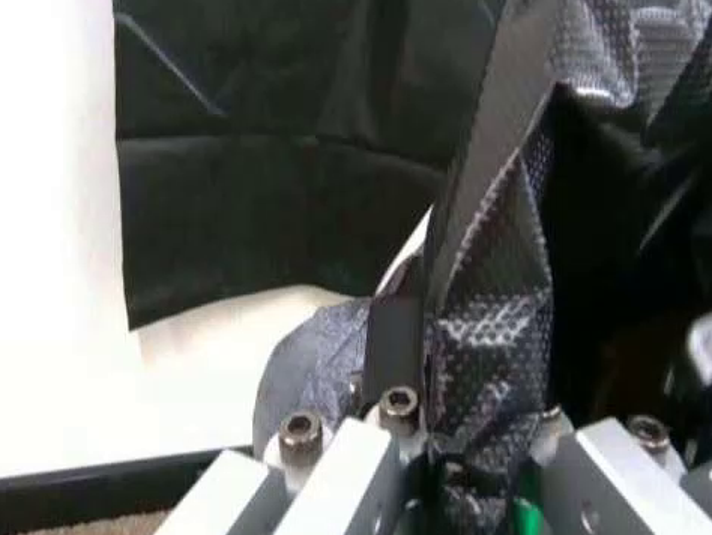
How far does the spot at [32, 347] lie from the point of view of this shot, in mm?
431

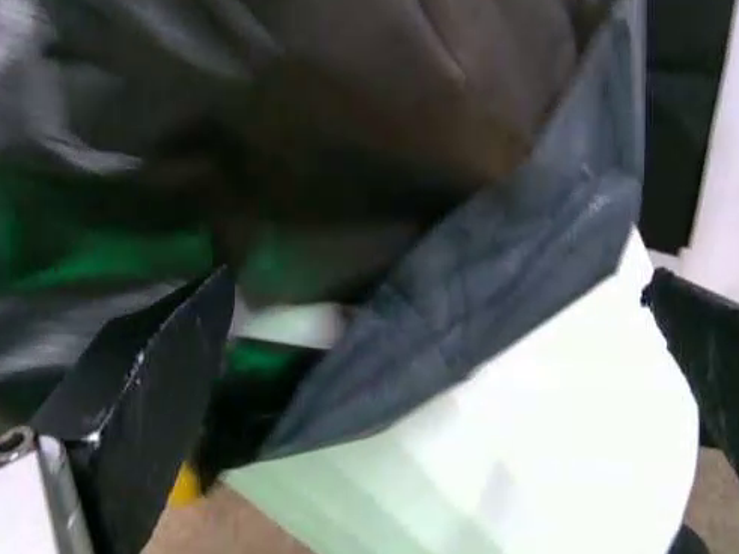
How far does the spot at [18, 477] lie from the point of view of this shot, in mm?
67

